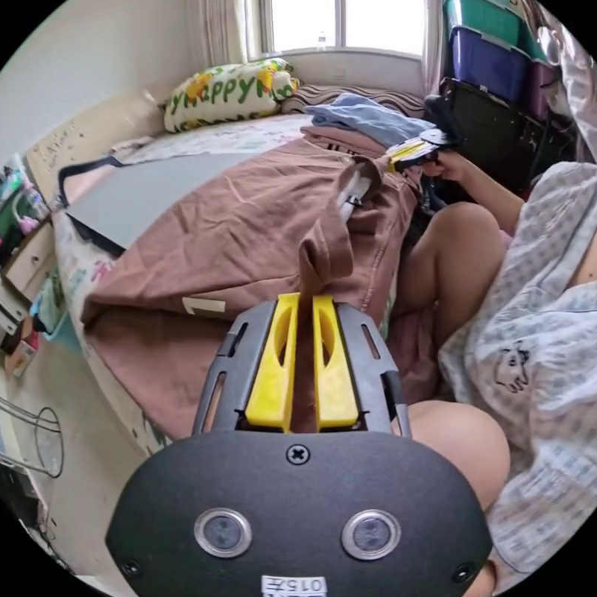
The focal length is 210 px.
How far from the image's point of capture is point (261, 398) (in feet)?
0.224

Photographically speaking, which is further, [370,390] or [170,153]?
[170,153]

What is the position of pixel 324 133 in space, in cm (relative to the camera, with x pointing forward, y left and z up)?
(52.9, -7.9, 51.6)

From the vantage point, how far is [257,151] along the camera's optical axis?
565 millimetres

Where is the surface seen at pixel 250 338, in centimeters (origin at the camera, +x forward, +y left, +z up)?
(9.1, 2.1, -1.8)

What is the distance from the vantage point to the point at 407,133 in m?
0.457

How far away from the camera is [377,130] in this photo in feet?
1.524

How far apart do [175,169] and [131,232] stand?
356mm

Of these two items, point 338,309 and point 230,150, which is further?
point 230,150

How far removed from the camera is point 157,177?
0.526 metres

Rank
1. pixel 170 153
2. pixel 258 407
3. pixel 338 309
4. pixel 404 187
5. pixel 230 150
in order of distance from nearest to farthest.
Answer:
pixel 258 407 < pixel 338 309 < pixel 404 187 < pixel 230 150 < pixel 170 153

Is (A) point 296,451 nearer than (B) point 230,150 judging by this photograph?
Yes

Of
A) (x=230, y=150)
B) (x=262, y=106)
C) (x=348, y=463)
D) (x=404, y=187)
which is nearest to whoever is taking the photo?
(x=348, y=463)

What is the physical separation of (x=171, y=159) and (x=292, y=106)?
1.094m

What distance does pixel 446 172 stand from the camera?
277 millimetres

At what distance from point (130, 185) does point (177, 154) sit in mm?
311

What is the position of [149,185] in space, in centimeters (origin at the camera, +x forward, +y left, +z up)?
(48.9, 46.1, 34.1)

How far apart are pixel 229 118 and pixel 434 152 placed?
1639 millimetres

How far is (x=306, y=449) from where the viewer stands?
4.8 centimetres

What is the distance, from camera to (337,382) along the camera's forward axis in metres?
0.073

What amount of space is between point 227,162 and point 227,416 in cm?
60.9

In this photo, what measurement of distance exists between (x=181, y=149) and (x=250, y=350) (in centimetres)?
120.1

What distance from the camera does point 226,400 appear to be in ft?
0.218
